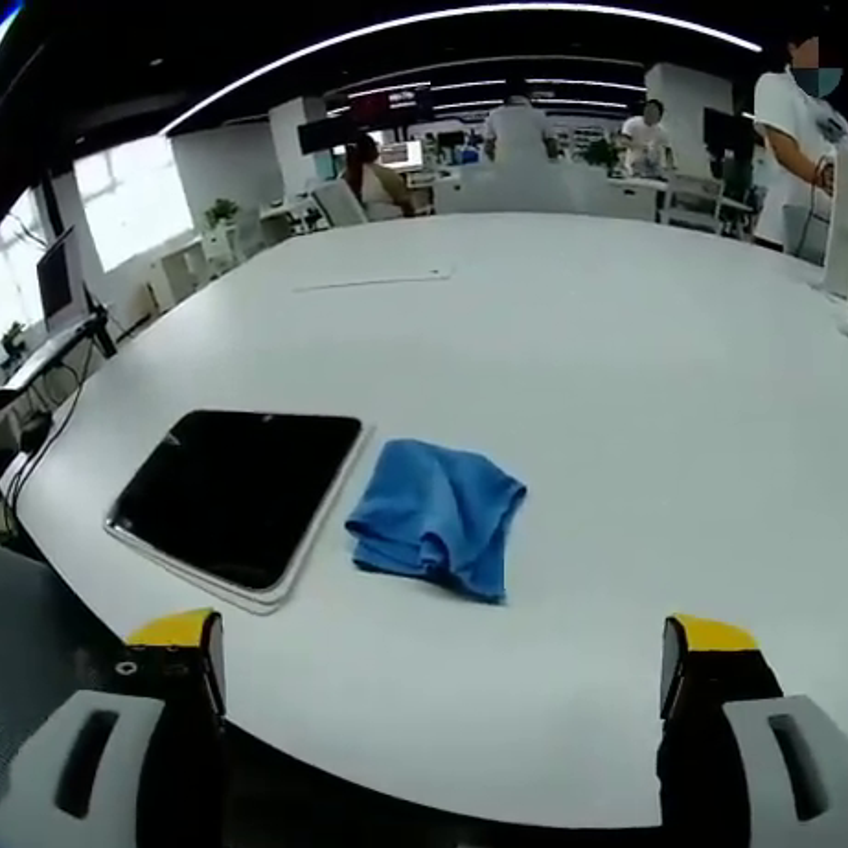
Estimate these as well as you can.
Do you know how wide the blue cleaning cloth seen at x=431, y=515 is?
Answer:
roughly 0.084 m
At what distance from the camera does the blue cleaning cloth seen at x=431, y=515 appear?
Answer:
roughly 0.202 m
